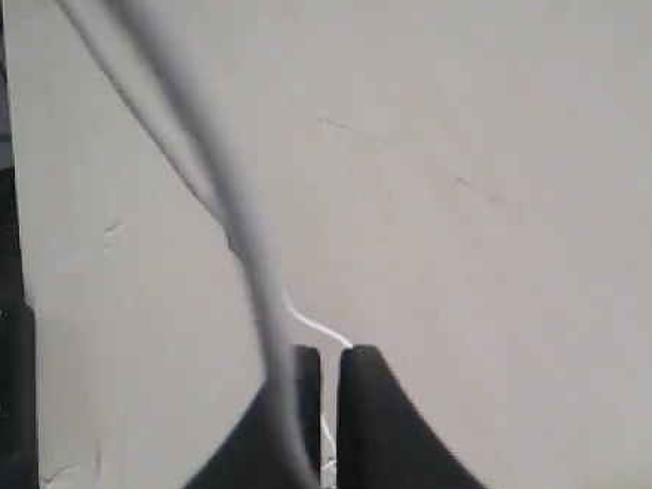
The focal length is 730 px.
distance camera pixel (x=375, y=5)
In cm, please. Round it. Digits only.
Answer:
65
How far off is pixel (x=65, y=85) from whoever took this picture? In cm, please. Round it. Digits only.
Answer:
67
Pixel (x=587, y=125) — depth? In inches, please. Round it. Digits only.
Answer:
22
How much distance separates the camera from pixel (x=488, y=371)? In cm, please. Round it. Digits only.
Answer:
48
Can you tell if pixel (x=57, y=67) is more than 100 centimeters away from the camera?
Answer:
no
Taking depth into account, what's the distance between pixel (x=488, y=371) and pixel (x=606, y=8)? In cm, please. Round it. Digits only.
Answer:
33
